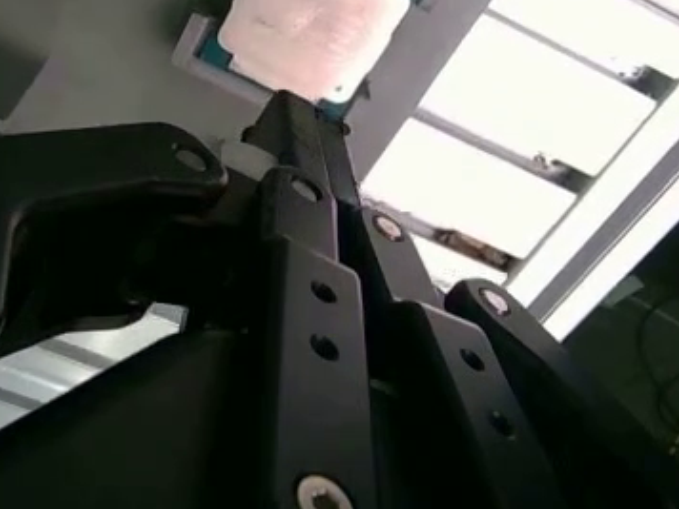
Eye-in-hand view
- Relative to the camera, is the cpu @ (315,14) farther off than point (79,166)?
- Yes
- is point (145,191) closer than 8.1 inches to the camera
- Yes
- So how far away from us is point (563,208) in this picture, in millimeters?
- Depth: 271 millimeters.
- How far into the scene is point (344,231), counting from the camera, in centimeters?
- Close to 12.8 centimeters.
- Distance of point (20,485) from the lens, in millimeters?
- It's roughly 60 millimeters from the lens.
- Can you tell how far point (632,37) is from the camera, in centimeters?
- Around 23.4 centimeters.
